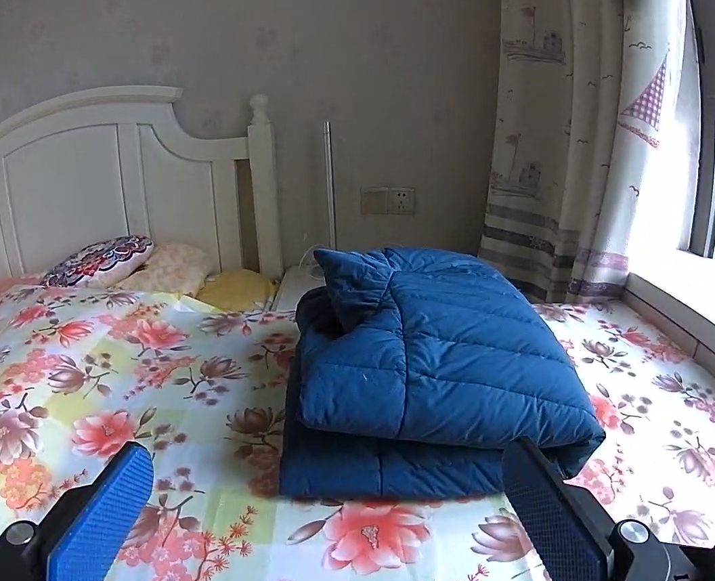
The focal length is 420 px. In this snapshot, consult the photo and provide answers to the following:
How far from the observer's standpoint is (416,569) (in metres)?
0.238

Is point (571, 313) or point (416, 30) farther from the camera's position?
point (416, 30)

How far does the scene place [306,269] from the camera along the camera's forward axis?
129.8cm

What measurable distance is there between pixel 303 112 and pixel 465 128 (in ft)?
1.675

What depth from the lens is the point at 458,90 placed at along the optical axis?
119.1 cm

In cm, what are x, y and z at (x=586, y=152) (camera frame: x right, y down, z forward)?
(47.9, -29.6, 74.2)

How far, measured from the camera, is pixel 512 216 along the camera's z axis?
1017mm

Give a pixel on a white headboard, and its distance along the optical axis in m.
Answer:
[108, 185], 1.192 m

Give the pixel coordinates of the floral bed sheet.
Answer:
[54, 395]

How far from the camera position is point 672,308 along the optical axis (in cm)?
54.2

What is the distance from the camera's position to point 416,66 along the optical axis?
1161 millimetres

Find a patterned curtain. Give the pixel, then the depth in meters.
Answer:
[582,97], 0.711 meters

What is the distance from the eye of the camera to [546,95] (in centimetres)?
89.7

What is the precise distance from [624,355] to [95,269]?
3.807 ft

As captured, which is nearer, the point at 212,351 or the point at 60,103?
the point at 212,351

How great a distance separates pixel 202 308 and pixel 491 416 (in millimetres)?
530

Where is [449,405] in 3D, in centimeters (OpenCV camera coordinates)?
(6.4, 7.8, 27.4)

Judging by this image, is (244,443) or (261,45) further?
(261,45)

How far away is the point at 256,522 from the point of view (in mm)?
276

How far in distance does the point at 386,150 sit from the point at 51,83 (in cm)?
124.4
